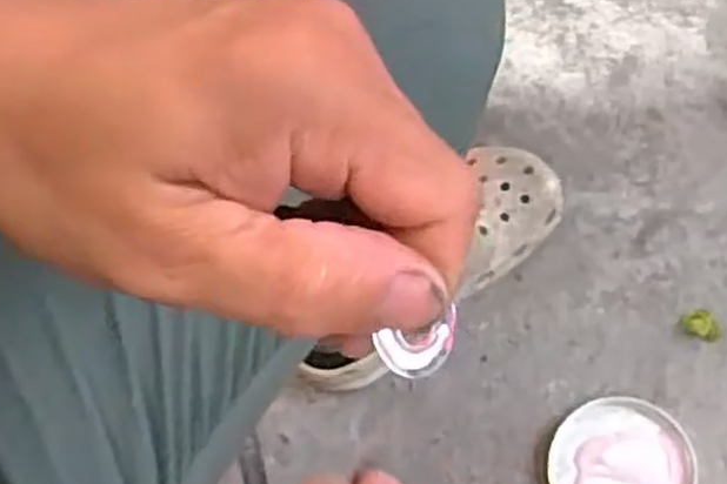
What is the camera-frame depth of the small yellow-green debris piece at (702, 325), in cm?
74.2
